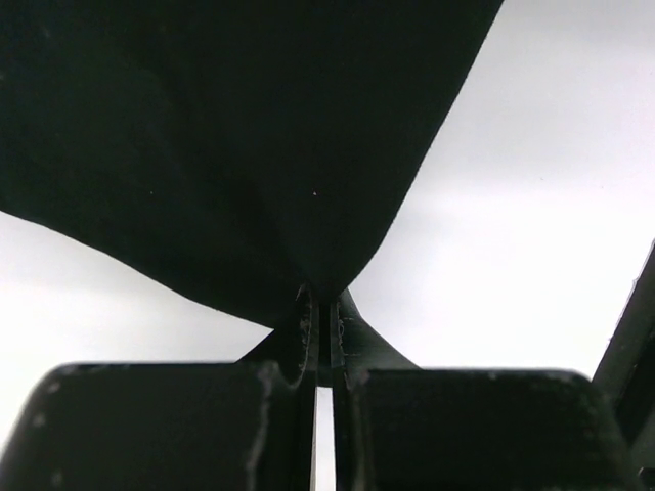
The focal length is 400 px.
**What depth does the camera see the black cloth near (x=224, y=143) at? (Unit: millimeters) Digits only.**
171

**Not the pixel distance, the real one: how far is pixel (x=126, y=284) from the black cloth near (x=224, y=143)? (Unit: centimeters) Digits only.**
11.1

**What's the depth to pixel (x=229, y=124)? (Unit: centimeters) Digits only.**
16.8

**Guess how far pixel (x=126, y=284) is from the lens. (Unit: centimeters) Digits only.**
22.5

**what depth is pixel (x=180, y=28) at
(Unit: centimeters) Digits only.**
15.3

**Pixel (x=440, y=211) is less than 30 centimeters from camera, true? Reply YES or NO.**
YES

